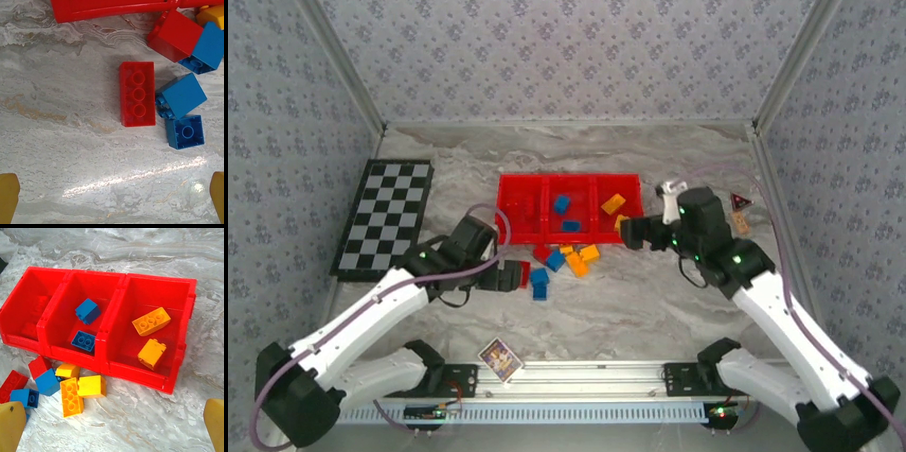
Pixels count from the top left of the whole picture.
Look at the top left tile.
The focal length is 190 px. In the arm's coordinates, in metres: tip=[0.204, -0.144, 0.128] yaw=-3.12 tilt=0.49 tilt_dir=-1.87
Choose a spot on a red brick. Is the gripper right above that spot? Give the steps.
Red brick: at (137, 94)
Going straight down, the gripper lands at: (96, 145)
Gap right in the image ≈ 0.040 m
Gap up in the image ≈ 0.054 m
Image right, in the arm's axes = (cos(yaw), sin(yaw)) = (cos(-3.12), sin(-3.12)) = (-1.000, -0.022)
Image up, in the arm's axes = (-sin(yaw), cos(yaw)) = (0.022, -1.000)
Move = gap right × image right + gap up × image up = 0.040 × (-1.000, -0.022) + 0.054 × (0.022, -1.000) = (-0.039, -0.055) m
Goal = tip + move = (0.204, -0.144) + (-0.039, -0.055) = (0.165, -0.199) m
Length of the move = √((-0.039)² + (-0.055)²) = 0.067 m
Lined up (within 0.02 m)? 0.067 ≥ 0.02, so no
